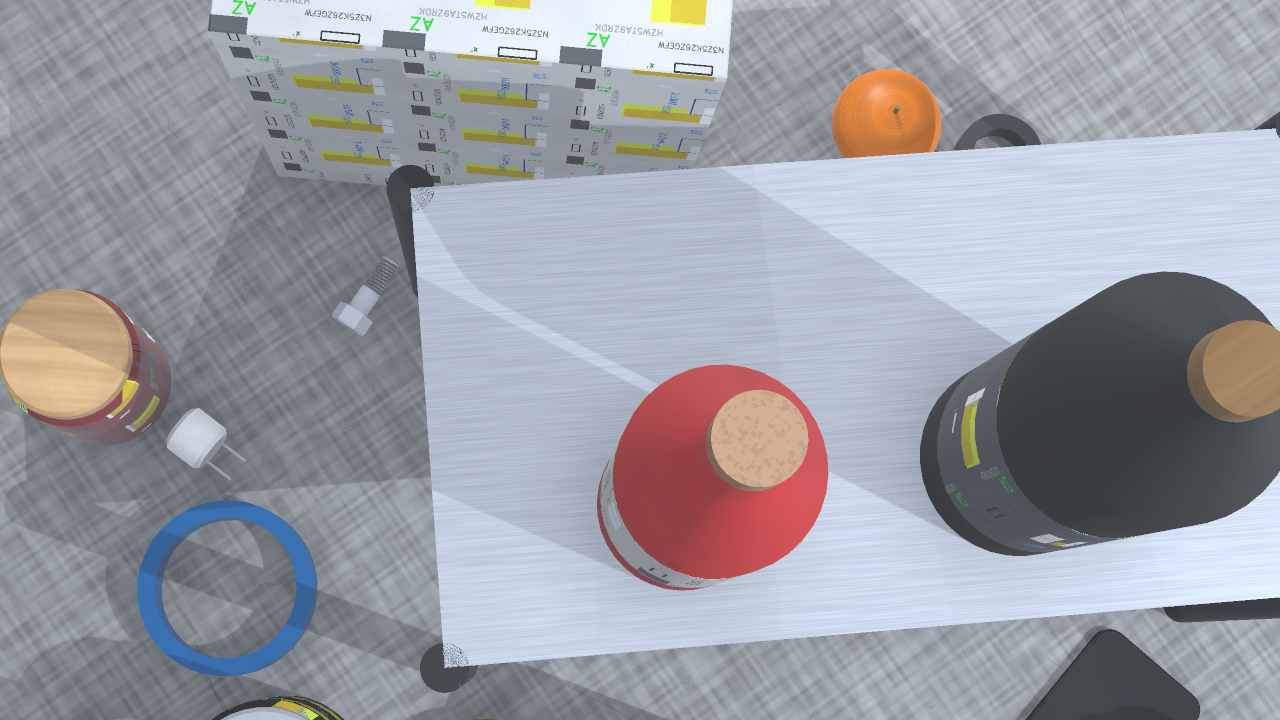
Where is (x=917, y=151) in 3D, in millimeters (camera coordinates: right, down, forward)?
(154, -116, 1208)

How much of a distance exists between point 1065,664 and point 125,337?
545 millimetres

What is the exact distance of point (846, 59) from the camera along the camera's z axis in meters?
1.26

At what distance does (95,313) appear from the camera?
108.8 centimetres

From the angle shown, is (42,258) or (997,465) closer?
(997,465)

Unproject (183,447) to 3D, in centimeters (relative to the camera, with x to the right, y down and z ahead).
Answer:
(-24.9, 4.8, 118.5)

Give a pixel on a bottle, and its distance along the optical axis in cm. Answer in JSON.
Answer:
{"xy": [1111, 421], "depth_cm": 71.8}

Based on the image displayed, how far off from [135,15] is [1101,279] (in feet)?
1.90

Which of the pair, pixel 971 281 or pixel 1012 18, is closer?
pixel 971 281

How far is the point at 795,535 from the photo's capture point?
0.77 m

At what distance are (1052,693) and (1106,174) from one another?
0.35 metres

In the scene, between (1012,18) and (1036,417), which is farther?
(1012,18)

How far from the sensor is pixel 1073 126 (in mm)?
1264

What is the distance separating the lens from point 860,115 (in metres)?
1.20

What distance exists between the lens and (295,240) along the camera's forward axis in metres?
1.23

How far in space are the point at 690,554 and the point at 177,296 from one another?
1.782 ft

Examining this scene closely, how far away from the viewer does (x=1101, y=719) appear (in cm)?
121.1

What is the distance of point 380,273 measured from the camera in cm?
121.5
